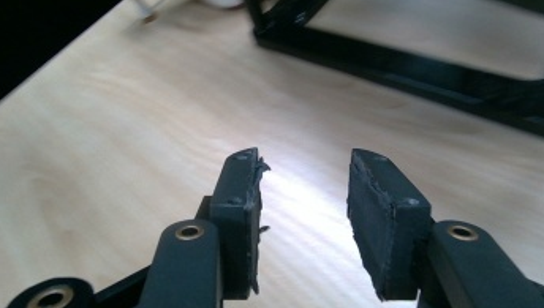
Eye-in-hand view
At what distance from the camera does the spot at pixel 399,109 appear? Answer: 236 mm
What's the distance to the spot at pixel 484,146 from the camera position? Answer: 202 mm
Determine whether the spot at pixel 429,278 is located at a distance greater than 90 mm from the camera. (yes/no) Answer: no
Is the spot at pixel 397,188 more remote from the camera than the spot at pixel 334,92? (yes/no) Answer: no
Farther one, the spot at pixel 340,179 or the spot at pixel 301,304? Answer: the spot at pixel 340,179
